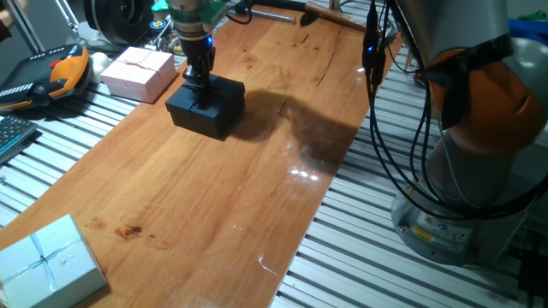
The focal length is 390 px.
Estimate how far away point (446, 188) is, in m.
0.669
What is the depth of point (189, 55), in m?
0.906
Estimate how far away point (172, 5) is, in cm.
81.1
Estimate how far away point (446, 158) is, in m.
0.679
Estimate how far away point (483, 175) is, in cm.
65.1
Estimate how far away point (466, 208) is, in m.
0.666
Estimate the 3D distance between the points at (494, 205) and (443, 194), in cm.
8.3
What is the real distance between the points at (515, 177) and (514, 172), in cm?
1.0
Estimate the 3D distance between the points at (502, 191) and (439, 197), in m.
0.097
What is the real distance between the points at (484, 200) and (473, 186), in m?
0.031
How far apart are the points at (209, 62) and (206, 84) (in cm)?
6.8
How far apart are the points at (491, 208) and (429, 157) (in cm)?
13.0
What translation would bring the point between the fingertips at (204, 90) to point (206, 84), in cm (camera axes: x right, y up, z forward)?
0.8, 1.5, -0.5
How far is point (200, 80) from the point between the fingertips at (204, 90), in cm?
5.5
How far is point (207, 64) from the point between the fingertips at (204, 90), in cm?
8.1
